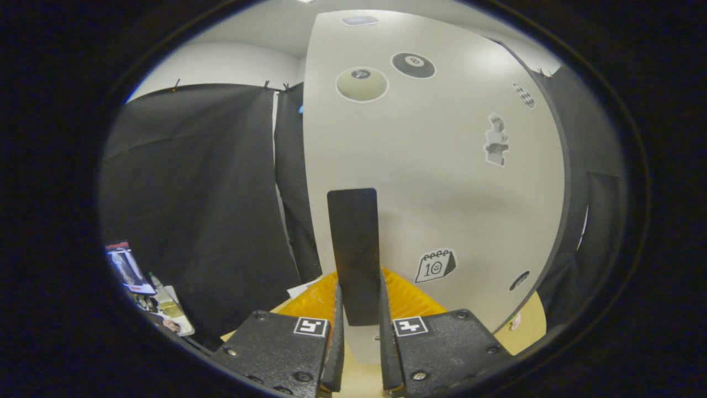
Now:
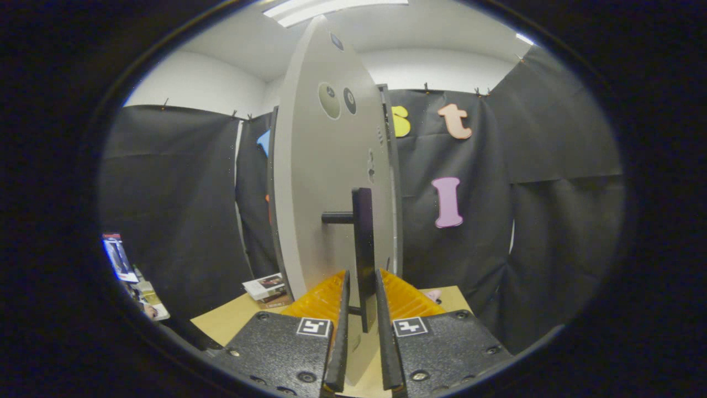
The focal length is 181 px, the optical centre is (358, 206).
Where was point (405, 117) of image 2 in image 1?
hidden
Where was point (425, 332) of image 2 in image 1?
on the gripper
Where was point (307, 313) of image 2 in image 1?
on the gripper
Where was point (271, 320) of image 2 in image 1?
on the gripper
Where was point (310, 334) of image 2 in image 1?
on the gripper
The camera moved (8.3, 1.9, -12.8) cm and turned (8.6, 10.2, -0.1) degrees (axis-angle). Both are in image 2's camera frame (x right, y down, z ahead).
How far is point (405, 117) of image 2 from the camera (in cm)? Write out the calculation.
In image 1: hidden, so can't triangulate
Depth ~ 93.5 cm
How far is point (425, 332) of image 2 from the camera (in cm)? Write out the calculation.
In image 1: it moves with the camera, so can't triangulate
Depth ~ 5.4 cm
